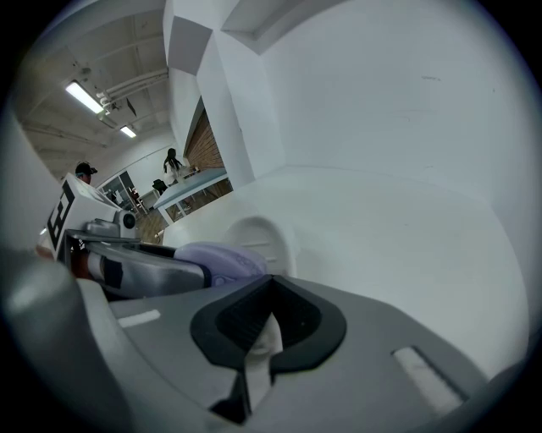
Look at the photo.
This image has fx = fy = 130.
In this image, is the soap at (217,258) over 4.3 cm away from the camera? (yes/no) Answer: Yes
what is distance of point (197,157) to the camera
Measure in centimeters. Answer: Approx. 236.5 cm
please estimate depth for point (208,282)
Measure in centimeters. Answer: Approx. 8.3 cm
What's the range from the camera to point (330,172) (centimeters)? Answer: Approx. 42.0 cm
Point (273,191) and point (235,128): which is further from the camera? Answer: Point (235,128)
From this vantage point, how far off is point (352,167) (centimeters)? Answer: Approx. 39.1 cm
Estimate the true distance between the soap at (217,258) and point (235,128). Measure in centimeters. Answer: Approx. 55.6 cm
